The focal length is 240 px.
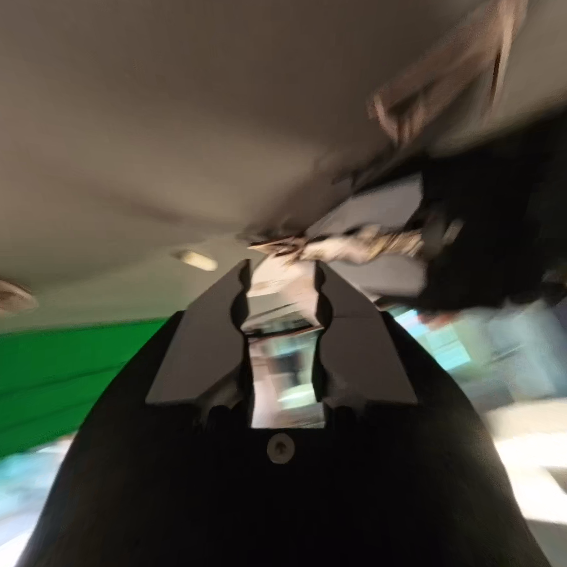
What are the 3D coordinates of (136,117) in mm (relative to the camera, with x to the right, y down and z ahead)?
(-47, -53, 76)

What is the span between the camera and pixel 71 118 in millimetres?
71

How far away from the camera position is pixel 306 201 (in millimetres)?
154

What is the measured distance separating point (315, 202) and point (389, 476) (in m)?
0.144

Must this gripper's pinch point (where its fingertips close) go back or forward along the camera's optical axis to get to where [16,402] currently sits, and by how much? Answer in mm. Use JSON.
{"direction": "forward", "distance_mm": 42}

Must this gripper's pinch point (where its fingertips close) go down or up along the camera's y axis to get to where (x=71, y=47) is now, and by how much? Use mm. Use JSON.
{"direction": "up", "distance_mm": 43}

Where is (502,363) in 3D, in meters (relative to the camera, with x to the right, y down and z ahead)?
(3.102, 1.129, 3.374)

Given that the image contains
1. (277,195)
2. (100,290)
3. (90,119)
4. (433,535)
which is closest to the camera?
(433,535)

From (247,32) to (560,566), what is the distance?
3.672ft

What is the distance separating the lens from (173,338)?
0.082 metres

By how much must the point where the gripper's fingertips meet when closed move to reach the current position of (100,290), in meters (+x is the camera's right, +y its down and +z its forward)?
(-0.141, 0.019, 0.030)

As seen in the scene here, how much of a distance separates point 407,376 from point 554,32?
0.145m

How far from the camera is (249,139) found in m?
0.097

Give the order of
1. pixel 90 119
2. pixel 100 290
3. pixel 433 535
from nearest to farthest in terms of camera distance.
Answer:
1. pixel 433 535
2. pixel 90 119
3. pixel 100 290

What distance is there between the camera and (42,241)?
11.5cm

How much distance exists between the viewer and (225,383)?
68 mm

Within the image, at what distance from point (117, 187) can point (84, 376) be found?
22.7 cm

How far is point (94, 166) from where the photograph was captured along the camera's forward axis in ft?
0.287

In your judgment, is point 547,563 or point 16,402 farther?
point 16,402

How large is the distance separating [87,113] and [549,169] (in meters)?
0.175

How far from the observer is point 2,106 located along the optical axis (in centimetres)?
6.4

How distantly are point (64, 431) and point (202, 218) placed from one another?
23.0 centimetres

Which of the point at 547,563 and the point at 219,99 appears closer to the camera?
the point at 547,563

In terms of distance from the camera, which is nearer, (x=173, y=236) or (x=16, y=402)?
(x=173, y=236)

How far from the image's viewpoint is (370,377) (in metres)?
0.068

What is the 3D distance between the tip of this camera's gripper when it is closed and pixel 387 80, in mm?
98

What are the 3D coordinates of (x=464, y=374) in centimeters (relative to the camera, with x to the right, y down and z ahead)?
(307.0, 153.6, 402.4)
